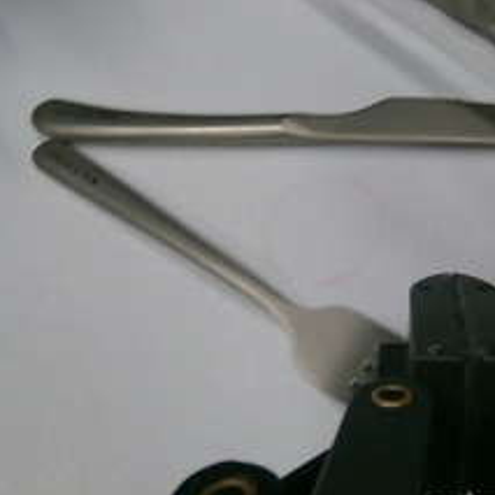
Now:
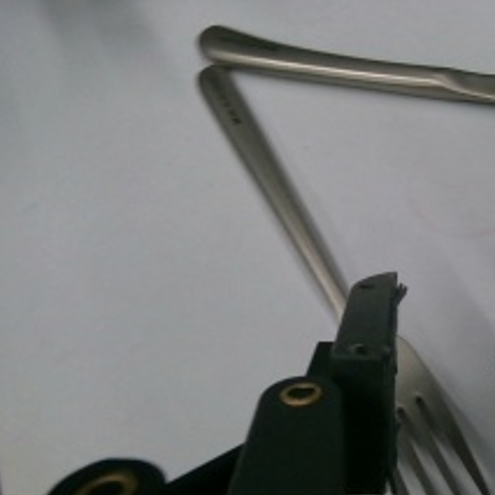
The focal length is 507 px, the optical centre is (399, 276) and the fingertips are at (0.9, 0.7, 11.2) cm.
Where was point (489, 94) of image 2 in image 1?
[335, 133]
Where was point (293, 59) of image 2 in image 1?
[135, 124]
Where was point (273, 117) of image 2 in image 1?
[129, 180]
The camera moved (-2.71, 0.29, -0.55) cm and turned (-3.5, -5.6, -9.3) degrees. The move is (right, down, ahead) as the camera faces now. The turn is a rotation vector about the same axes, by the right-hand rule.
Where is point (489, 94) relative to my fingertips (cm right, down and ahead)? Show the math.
Same point in image 1: (335, 133)
Lens distortion: small
With the camera's turn undone = (335, 133) rotated by (3.5, 5.6, 9.3) degrees = (411, 95)
Shift in x = 411 - 489 = -78 px
Pixels from centre = 411 - 399 = 12 px
Depth = (focal length * move right - pixels from centre * move ahead) / shift = (507 * (-2.71) - 12 * (-0.55)) / (-78) = (-1373.97 - (-6.6)) / (-78) = -1367.37 / (-78) = 17.5 cm
Right of the camera = (x - centre x) * depth / focal length = (489 - 399) * 17.5 / 507 = 3.1 cm
Down from the camera = (y - centre y) * depth / focal length = (94 - 276) * 17.5 / 507 = -6.3 cm
Offset = (right, down, depth) - fingertips = (3.1, -6.3, 17.5) - (0.9, 0.7, 11.2) = (2.2, -7.0, 6.3) cm
If I closed now, would that point be between the fingertips? no
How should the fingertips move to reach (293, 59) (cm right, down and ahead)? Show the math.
Same point in image 1: (135, 124)
Lens distortion: small
With the camera's turn undone = (135, 124) rotated by (3.5, 5.6, 9.3) degrees = (219, 61)
Shift in x = 219 - 293 = -74 px
Pixels from centre = 219 - 399 = -180 px
Depth = (focal length * move right - pixels from centre * move ahead) / shift = (507 * (-2.71) - (-180) * (-0.55)) / (-74) = (-1373.97 - 99) / (-74) = -1472.97 / (-74) = 19.9 cm
Right of the camera = (x - centre x) * depth / focal length = (293 - 399) * 19.9 / 507 = -4.2 cm
Down from the camera = (y - centre y) * depth / focal length = (59 - 276) * 19.9 / 507 = -8.5 cm
Offset = (right, down, depth) - fingertips = (-4.2, -8.5, 19.9) - (0.9, 0.7, 11.2) = (-5.1, -9.2, 8.7) cm
If I closed now, would that point be between the fingertips? no
